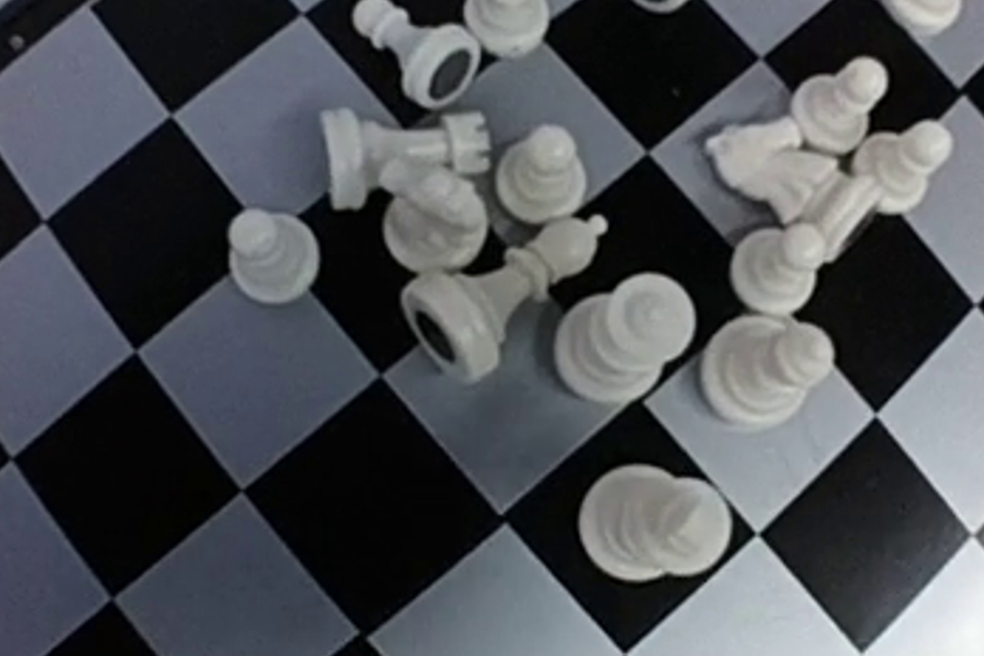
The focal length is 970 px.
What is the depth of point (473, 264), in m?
0.170
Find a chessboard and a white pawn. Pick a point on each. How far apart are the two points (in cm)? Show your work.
Chessboard: pixel (128, 499), depth: about 15.9 cm
White pawn: pixel (651, 527), depth: about 15.5 cm
Gap across the image: about 9.1 cm
Depth gap = 15.9 - 15.5 = 0.4 cm
Total distance = sqrt(gap across the image^2 + depth gap^2) = sqrt(9.1^2 + 0.4^2) = 9.1 cm
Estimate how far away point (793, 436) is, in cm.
16.6
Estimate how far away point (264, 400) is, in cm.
16.3
